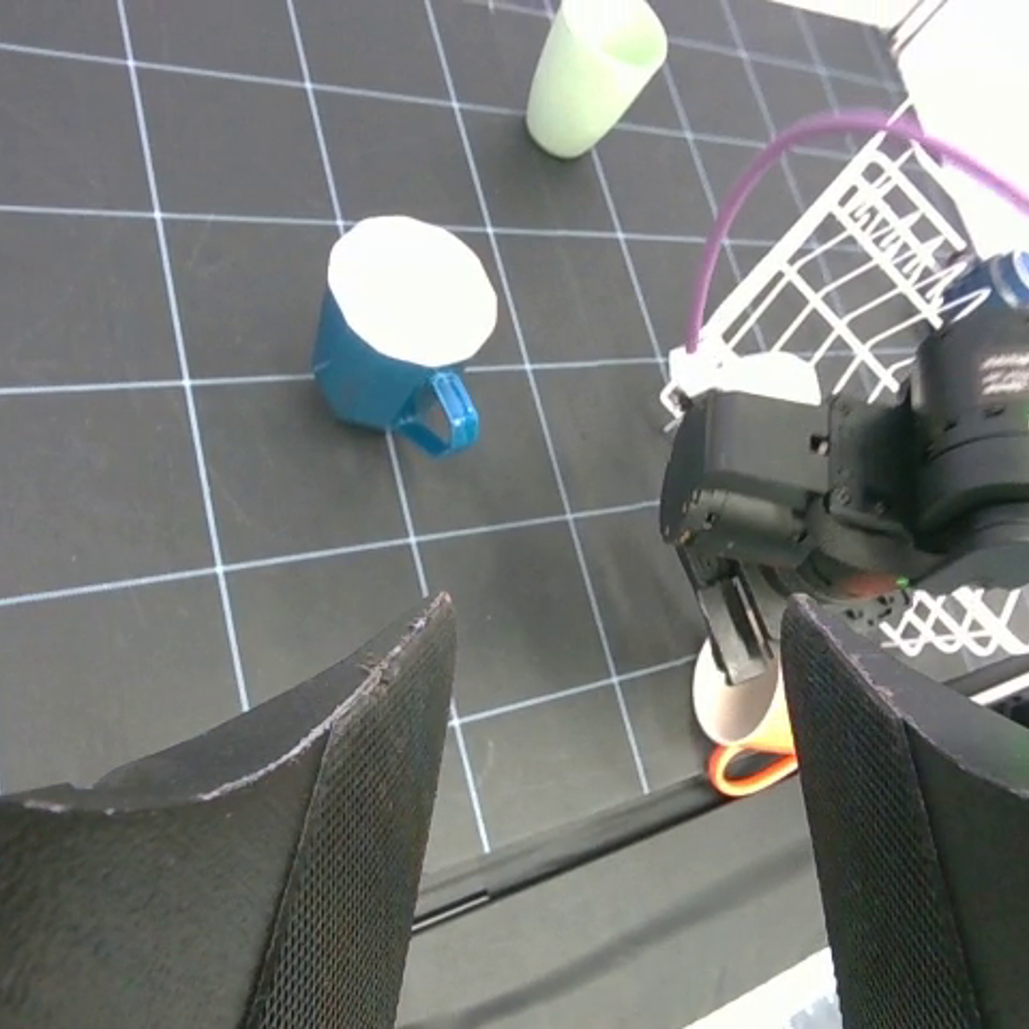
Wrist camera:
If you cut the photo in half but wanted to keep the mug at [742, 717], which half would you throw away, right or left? Left.
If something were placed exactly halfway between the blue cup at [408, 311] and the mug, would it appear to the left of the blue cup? No.
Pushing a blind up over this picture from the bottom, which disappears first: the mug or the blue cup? The mug.
